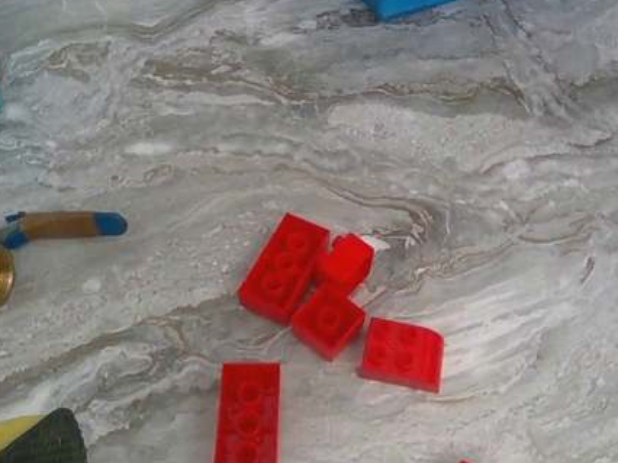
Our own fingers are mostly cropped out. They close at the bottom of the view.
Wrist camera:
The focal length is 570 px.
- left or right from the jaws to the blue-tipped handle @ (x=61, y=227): left
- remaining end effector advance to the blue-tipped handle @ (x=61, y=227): 25.9 cm
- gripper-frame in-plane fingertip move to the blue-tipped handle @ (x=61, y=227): 18.7 cm to the left, 8.0 cm down
